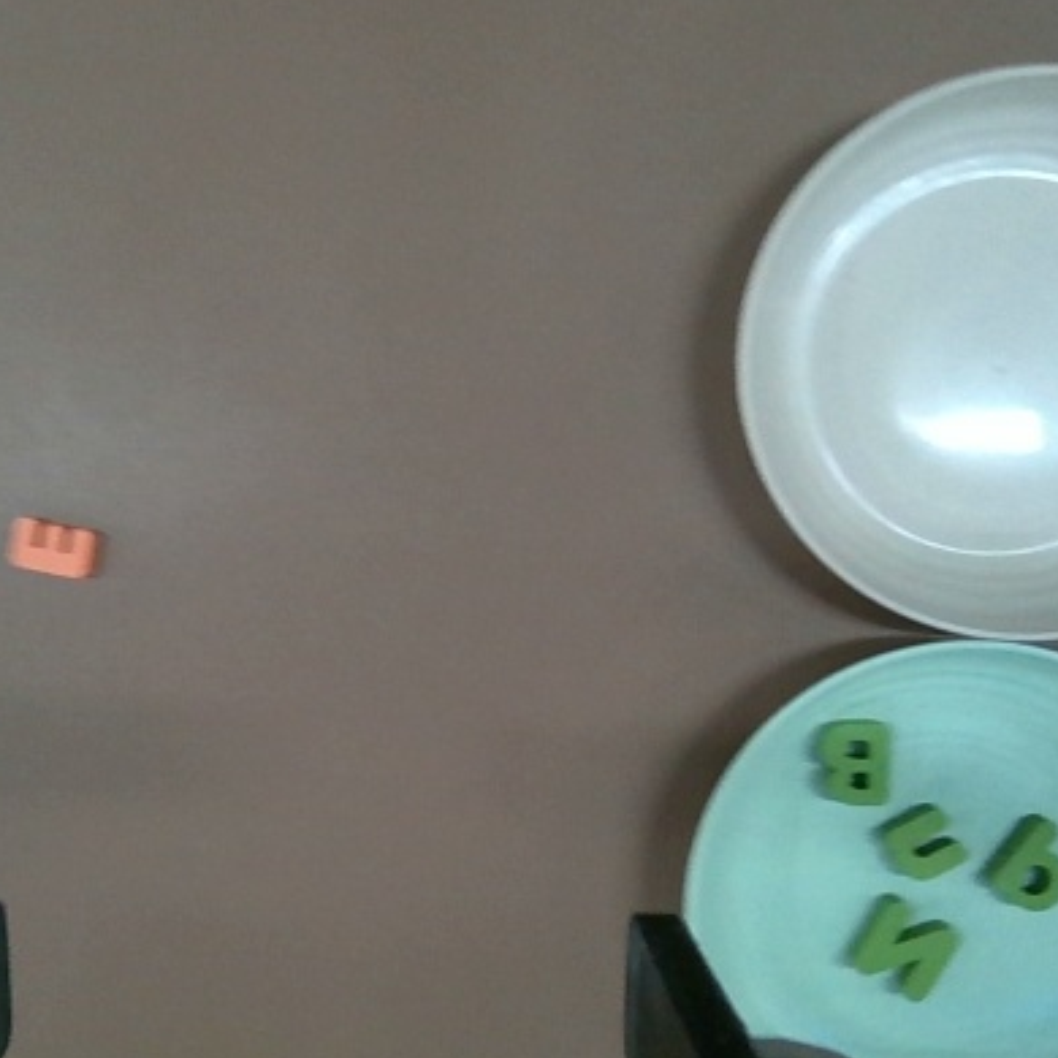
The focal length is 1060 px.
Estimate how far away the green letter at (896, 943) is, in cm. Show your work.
True span ≈ 3.4 cm
Opposite edges: (864, 926), (943, 969)
Apparent span = √((943 - 864)² + (969 - 926)²) = 90 px
Distance from the camera = focal length × true span / apparent span = 1060 × 3.4 / 90 = 40.0 cm
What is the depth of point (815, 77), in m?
0.389
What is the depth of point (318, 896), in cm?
42.5
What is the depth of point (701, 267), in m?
0.397
